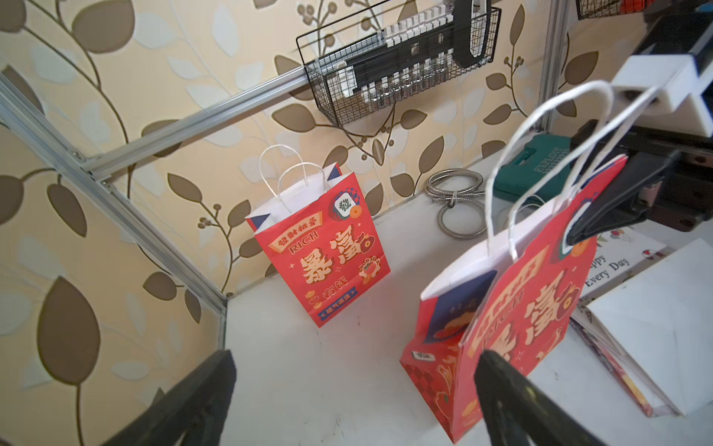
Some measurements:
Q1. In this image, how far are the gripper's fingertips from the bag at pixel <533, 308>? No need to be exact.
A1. 22cm

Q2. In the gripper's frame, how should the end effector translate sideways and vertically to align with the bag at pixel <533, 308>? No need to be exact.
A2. 17cm right; 9cm down

